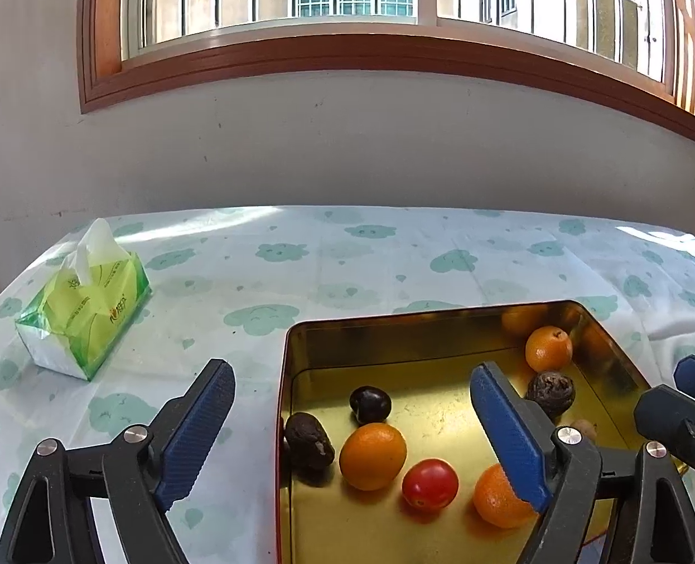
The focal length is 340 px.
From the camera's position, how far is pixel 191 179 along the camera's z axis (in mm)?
629

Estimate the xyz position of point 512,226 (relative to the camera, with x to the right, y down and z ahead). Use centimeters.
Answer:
(25.1, -8.3, 47.4)

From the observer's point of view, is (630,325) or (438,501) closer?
(438,501)

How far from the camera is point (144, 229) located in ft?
1.56

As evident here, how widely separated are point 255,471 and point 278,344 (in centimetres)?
11.6

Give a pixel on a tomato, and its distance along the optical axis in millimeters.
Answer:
(429, 484), 152 millimeters

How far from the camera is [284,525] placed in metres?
0.13

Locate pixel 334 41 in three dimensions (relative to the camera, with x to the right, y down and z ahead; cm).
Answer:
(-2.3, -40.5, 47.5)

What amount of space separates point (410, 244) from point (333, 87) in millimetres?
325

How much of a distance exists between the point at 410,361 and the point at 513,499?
0.14 metres

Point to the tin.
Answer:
[289,534]

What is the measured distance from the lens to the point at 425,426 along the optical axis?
0.689 feet

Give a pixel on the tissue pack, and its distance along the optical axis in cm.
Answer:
[82, 311], 22.9 cm

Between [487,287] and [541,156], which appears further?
[541,156]

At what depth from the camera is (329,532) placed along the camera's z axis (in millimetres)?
150

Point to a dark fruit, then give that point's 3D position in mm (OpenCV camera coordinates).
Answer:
[308,442], at (-21, 87, 171)

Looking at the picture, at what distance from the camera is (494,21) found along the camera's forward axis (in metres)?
0.59

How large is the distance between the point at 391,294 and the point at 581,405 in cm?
20.7

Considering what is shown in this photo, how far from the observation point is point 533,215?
513mm

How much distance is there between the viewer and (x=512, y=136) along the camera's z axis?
544 millimetres

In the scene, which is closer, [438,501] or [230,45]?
[438,501]
